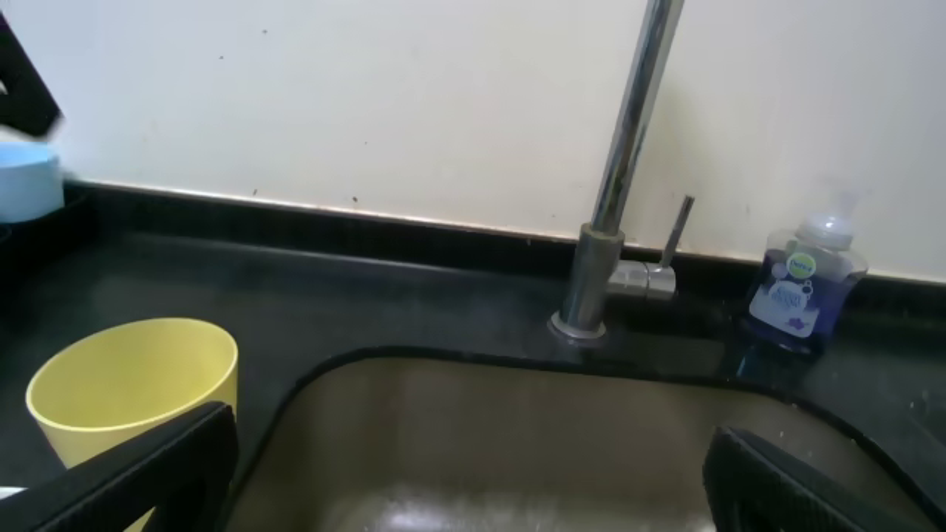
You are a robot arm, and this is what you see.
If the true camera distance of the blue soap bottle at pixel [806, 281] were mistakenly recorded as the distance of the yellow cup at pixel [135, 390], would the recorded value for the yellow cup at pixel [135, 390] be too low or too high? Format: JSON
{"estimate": "too high"}

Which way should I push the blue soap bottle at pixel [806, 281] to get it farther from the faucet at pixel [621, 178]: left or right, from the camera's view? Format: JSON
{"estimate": "right"}

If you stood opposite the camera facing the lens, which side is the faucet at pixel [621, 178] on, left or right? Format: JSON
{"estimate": "left"}

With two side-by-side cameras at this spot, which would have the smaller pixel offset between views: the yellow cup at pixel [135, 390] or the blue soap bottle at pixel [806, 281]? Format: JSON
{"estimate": "the blue soap bottle"}

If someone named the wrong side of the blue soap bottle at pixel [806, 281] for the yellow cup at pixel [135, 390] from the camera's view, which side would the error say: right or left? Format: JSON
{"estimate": "right"}

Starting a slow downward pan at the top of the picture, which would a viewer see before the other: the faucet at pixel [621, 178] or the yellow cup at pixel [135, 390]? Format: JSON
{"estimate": "the faucet"}

